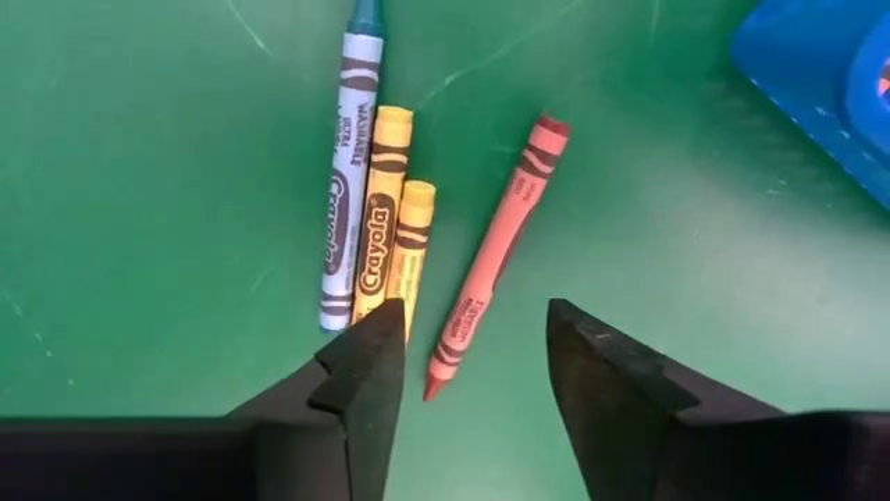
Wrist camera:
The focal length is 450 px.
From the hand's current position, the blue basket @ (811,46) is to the right.
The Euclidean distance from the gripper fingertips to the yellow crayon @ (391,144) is 4.8 cm.
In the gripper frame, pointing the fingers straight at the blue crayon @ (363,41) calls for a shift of 2.8 cm to the left and 6.3 cm up.
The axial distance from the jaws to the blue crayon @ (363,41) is 1.3 cm.
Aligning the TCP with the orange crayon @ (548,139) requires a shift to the right.
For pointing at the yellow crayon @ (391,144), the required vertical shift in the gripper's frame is up.
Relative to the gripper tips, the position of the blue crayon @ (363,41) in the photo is higher.
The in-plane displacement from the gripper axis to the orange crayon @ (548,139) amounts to 1.4 cm to the right and 4.2 cm up.
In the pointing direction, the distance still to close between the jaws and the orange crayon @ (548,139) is 1.1 cm.
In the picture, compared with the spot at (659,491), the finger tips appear higher.
